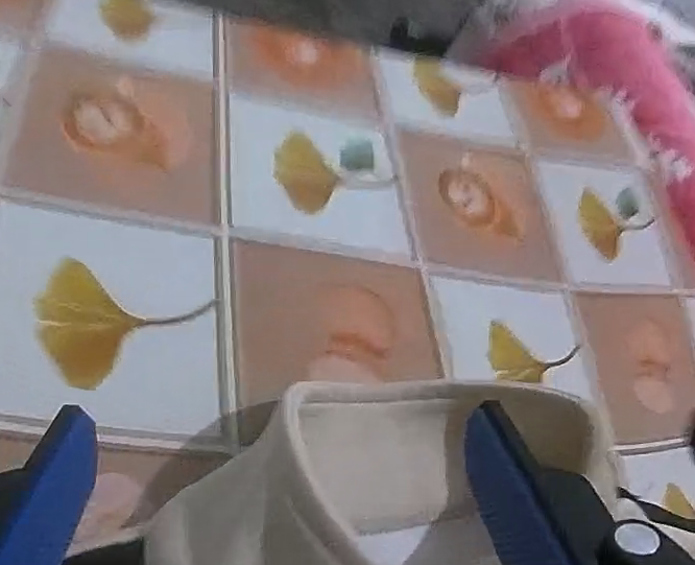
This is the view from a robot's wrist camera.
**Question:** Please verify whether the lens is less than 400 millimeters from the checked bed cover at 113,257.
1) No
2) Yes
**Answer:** 2)

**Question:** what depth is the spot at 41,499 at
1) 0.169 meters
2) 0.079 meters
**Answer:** 2)

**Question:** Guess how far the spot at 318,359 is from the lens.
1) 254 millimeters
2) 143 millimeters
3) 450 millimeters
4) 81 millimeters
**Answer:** 1)

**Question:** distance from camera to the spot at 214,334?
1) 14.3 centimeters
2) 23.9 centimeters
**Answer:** 2)

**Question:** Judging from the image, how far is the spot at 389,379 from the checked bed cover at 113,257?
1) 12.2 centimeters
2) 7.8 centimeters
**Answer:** 1)

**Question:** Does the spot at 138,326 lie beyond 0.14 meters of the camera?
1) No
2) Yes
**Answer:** 2)

